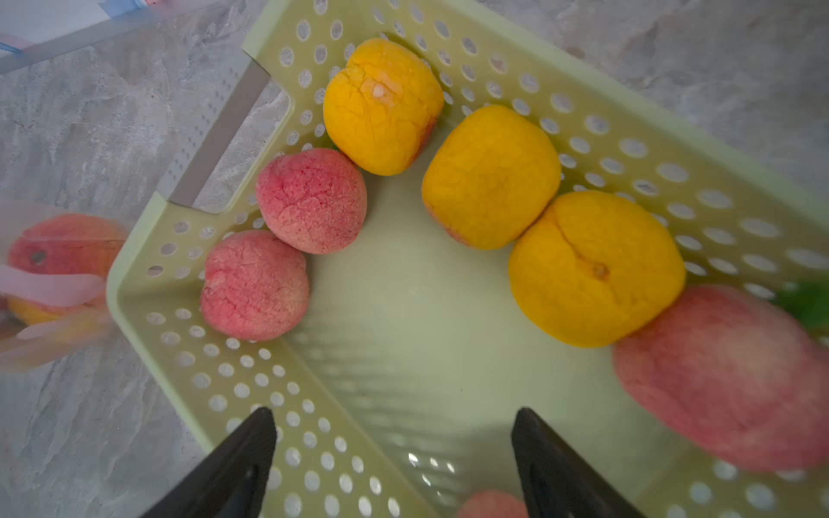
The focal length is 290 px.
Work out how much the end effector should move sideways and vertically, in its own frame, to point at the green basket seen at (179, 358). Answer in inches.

left: 4.8, down: 1.2

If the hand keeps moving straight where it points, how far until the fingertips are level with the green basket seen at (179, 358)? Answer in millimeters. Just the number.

58

